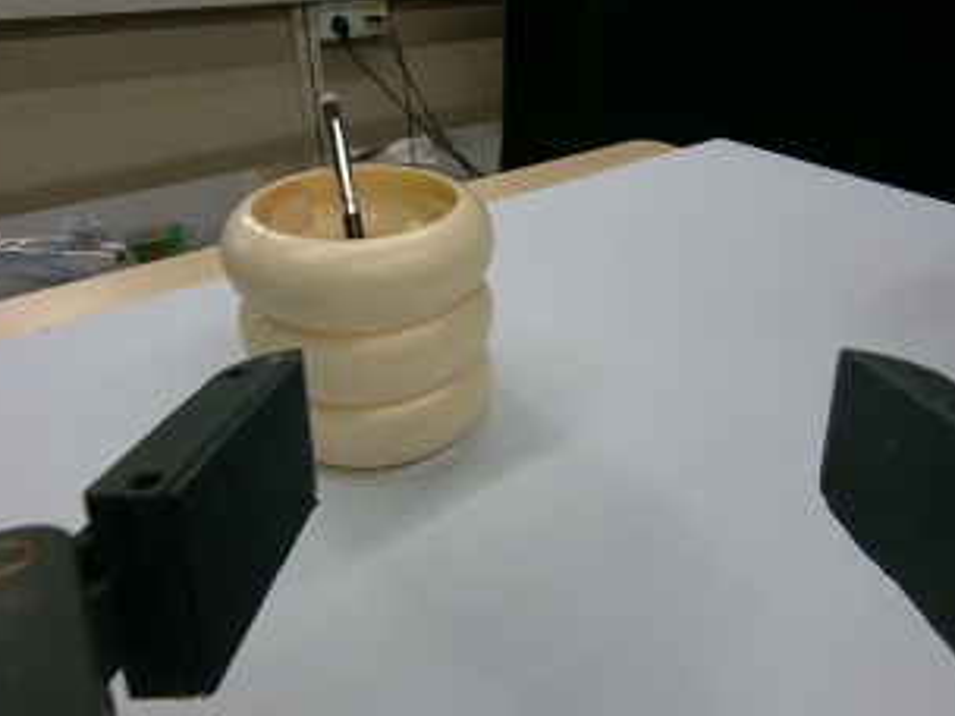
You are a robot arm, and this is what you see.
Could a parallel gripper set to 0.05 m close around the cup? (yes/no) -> No
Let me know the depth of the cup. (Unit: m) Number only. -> 0.227
